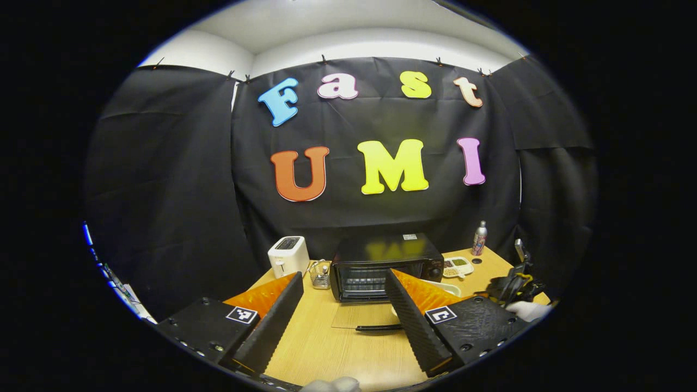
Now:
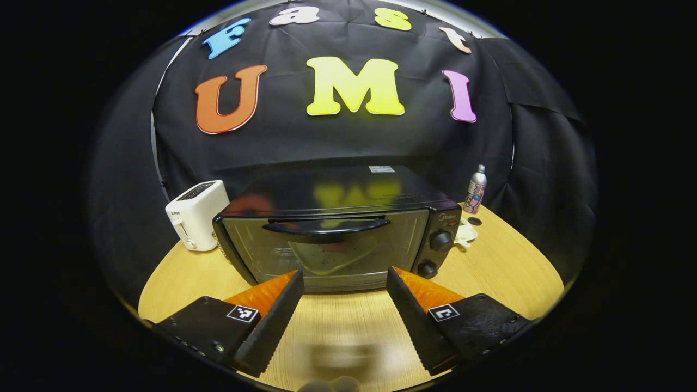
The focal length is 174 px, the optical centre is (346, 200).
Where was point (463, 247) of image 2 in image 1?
[461, 278]
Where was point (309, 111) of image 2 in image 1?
[363, 191]
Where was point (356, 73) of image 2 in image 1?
[393, 156]
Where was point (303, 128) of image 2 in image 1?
[359, 202]
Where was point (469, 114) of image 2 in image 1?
[479, 176]
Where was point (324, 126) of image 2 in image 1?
[373, 201]
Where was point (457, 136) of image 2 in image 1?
[469, 196]
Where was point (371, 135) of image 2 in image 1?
[405, 206]
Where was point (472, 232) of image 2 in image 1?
[470, 268]
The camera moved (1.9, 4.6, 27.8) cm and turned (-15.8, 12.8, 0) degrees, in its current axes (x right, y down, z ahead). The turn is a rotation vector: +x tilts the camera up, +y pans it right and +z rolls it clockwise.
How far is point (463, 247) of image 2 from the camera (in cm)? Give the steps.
In image 1: (461, 278)
Lens distortion: too large to triangulate
Depth: about 32.4 cm
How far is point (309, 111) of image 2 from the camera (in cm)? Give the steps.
In image 1: (363, 191)
Lens distortion: too large to triangulate
Depth: about 44.5 cm
